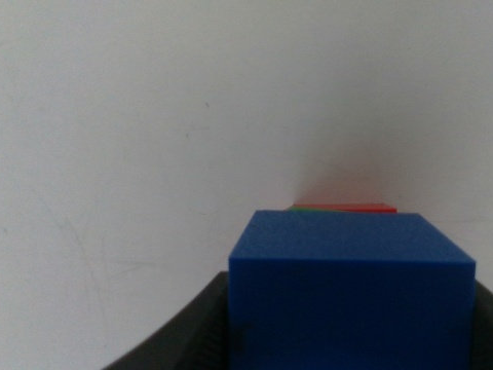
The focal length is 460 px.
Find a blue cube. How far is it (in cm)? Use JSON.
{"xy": [351, 282], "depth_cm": 10.0}
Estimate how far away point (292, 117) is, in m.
0.244
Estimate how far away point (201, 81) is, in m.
0.244
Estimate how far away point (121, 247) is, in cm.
24.5
